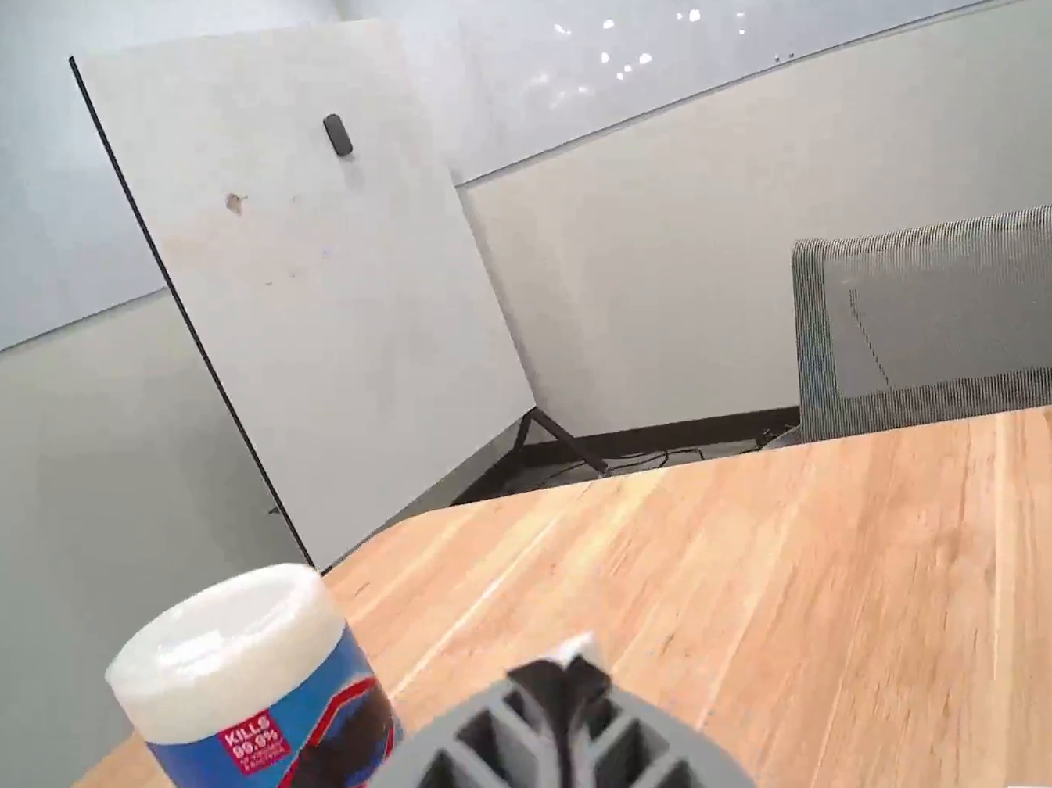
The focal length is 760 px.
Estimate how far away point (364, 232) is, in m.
2.33
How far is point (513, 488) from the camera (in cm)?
296.8
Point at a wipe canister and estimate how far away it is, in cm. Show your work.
Pixel: (253, 693)
Edge pixels: (159, 761), (360, 648)
Apparent size = sqrt((360 - 159)**2 + (761 - 648)**2) = 231 px
Real size ~ 9.9 cm
Distance from the camera = focal length * real size / apparent size = 760 * 9.9 / 231 = 32.6 cm
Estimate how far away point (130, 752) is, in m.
0.70
